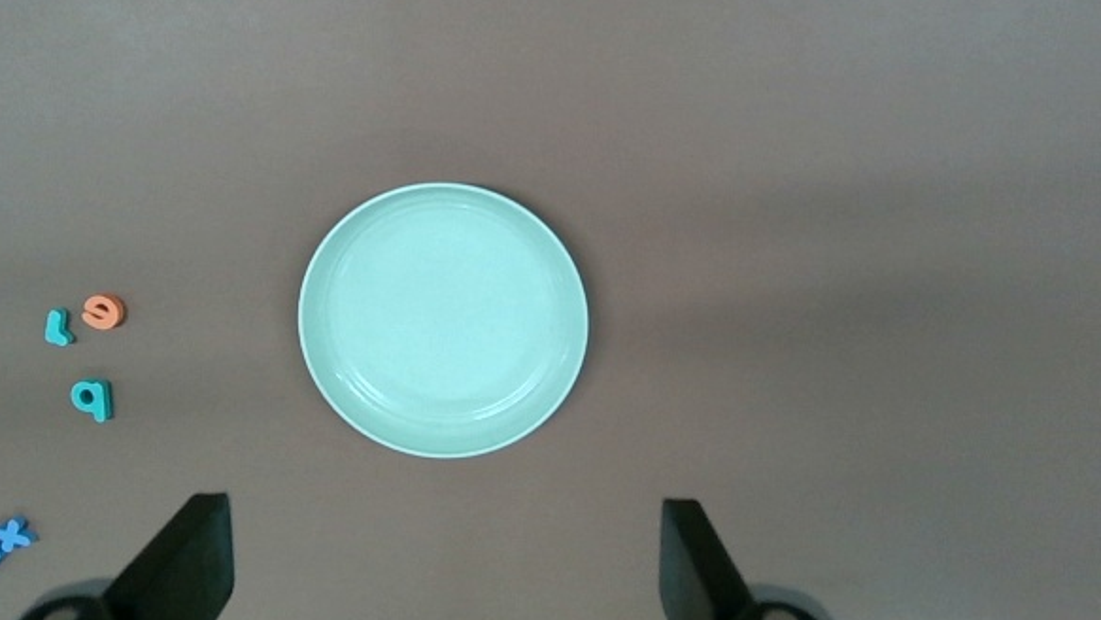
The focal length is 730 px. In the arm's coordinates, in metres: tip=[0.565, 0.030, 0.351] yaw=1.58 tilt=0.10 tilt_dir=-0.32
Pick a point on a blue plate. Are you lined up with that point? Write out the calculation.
Blue plate: pixel (444, 312)
Going straight down, the gripper lands at: (496, 230)
Offset right in the picture ≈ -0.039 m
Offset up in the picture ≈ -0.060 m
Picture right, in the arm's axes = (cos(yaw), sin(yaw)) = (cos(1.58), sin(1.58)) = (-0.009, 1.000)
Picture up, in the arm's axes = (-sin(yaw), cos(yaw)) = (-1.000, -0.009)
Move = offset right × picture right + offset up × picture up = -0.039 × (-0.009, 1.000) + (-0.060) × (-1.000, -0.009) = (0.060, -0.038) m
Target = tip + move = (0.565, 0.030) + (0.060, -0.038) = (0.625, -0.008) m
Distance to move = √(0.060² + (-0.038)²) = 0.071 m
Lined up (within 0.02 m)? 0.071 ≥ 0.02, so no
